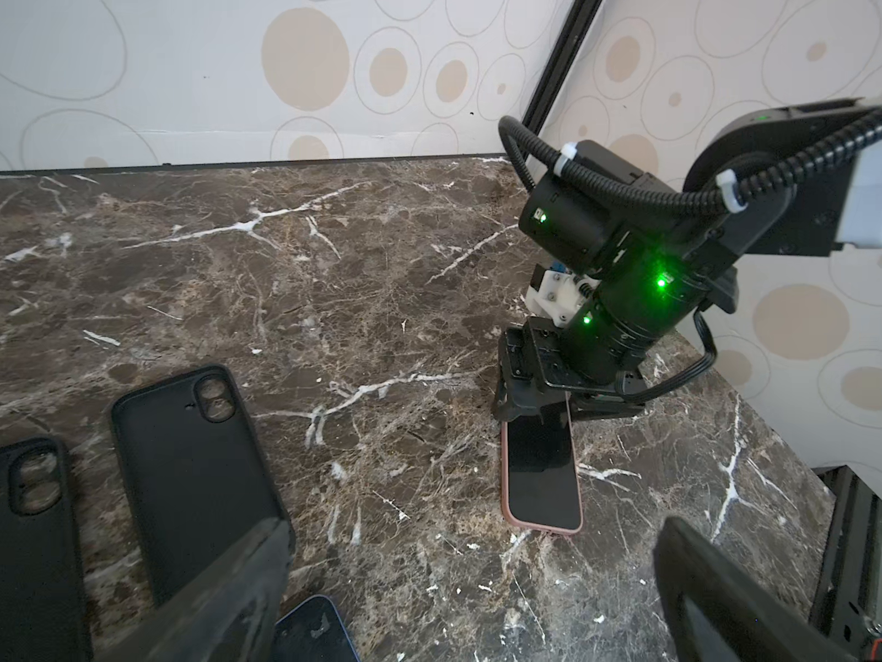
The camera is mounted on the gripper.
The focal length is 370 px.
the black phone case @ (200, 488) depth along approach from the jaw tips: 11.8 centimetres
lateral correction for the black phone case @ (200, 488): Left
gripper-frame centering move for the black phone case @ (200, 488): Left by 17.7 centimetres, down by 11.1 centimetres
